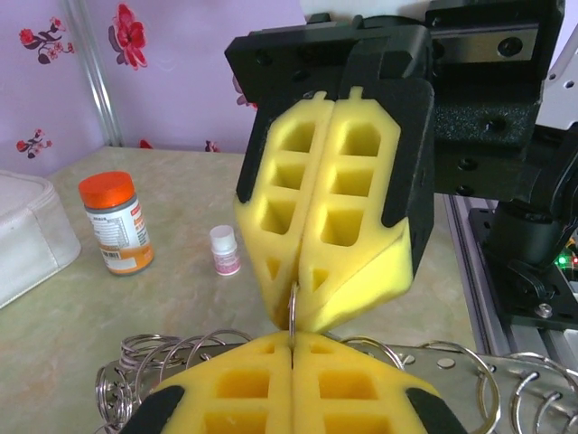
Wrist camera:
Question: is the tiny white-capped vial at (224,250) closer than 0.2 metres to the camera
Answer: no

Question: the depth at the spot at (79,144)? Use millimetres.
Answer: 756 millimetres

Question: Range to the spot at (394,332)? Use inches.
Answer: 12.6 inches

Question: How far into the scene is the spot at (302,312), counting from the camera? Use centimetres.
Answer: 9.0 centimetres

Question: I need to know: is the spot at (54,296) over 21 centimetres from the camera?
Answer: yes

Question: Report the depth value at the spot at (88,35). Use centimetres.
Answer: 72.7 centimetres

